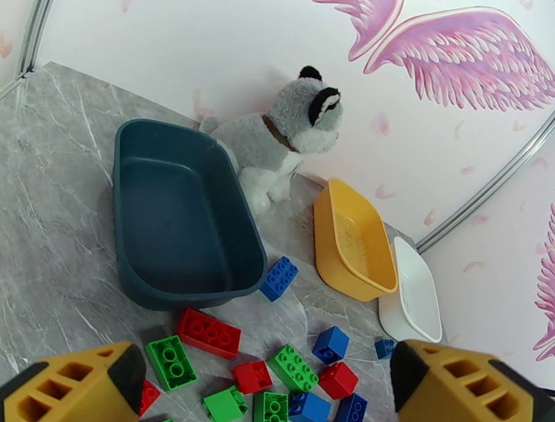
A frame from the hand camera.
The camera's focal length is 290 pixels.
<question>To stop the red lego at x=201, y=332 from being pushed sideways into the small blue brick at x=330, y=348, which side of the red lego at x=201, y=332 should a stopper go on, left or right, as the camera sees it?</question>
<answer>right</answer>
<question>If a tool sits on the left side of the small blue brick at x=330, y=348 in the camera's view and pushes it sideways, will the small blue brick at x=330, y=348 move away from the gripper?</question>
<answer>yes</answer>
